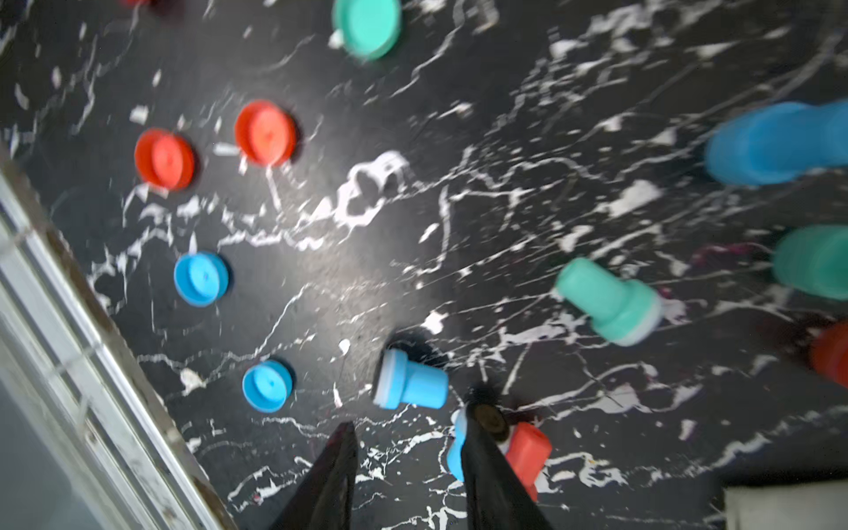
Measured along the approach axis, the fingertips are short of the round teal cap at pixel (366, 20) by 94 mm.
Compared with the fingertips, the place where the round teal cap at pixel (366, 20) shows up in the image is higher.
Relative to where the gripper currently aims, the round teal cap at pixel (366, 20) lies 21 mm to the left and 119 mm up.
